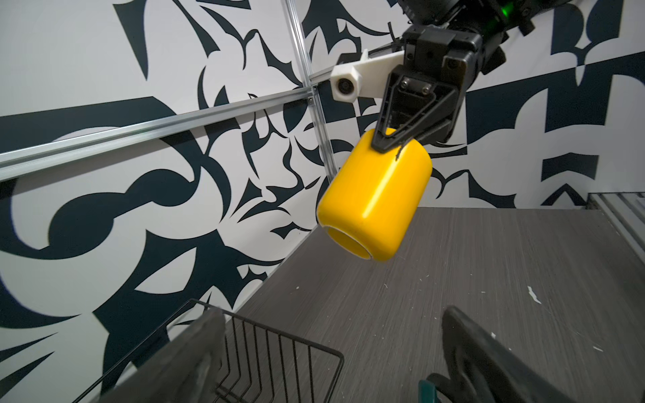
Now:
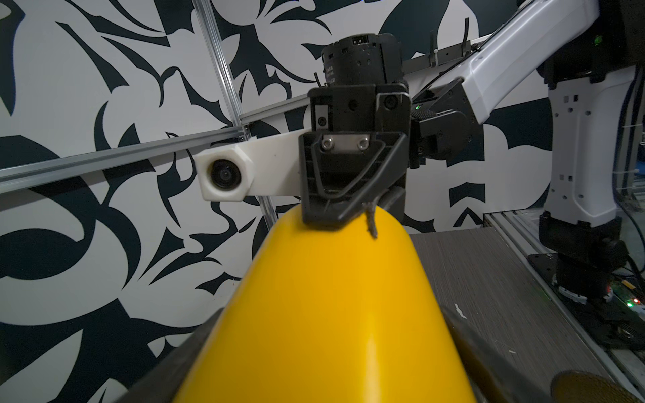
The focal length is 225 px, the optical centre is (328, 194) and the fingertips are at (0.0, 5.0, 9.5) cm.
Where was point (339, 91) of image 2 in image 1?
[422, 41]
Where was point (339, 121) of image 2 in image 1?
[419, 64]
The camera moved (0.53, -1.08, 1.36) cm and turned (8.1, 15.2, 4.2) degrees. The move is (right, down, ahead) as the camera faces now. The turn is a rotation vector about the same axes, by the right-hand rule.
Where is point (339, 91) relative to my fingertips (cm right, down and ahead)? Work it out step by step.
Same point in image 1: (422, 41)
Lens distortion: small
Without the rotation = (422, 41) rotated by (-8.1, -15.2, -4.2) degrees = (344, 88)
Parallax in x = 344 - 339 = 5 px, too small to triangulate
Depth ≈ 14.8 cm
Right of the camera ≈ 0.7 cm
Down from the camera ≈ -6.3 cm
From the fingertips = (right, down, depth) - fingertips = (0.7, -6.3, 14.8) - (0.0, 5.0, 9.5) = (0.7, -11.3, 5.3) cm
Would the fingertips close on that exact spot? no
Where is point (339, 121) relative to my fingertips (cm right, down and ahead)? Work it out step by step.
Same point in image 1: (419, 64)
Lens distortion: small, but non-square pixels can throw off triangulation
Depth ≈ 15.1 cm
Right of the camera ≈ 0.7 cm
Down from the camera ≈ -4.6 cm
From the fingertips = (right, down, depth) - fingertips = (0.7, -4.6, 15.1) - (0.0, 5.0, 9.5) = (0.7, -9.6, 5.6) cm
Would the fingertips close on that exact spot? no
